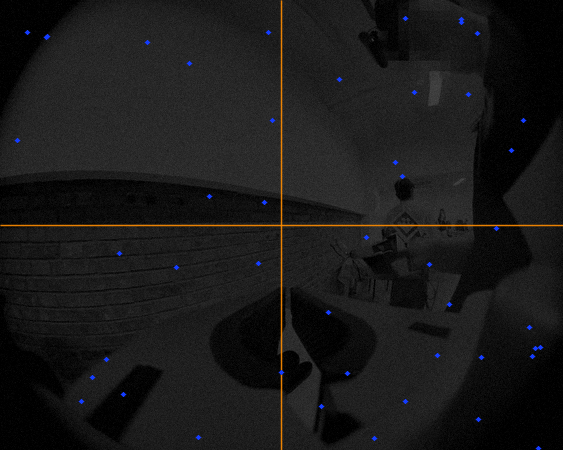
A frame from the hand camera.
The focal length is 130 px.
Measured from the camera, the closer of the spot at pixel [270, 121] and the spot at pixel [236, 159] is the spot at pixel [236, 159].
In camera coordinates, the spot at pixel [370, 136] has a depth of 231.0 centimetres.
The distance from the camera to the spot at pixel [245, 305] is 7.9 centimetres.
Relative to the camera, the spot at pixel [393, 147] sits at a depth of 212.8 centimetres.
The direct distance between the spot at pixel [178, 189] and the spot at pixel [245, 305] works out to 57.5 centimetres.
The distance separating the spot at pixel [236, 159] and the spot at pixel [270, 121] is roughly 36.7 centimetres.
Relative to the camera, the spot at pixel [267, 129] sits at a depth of 62.3 centimetres.
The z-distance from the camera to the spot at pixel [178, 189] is 44.7 centimetres.
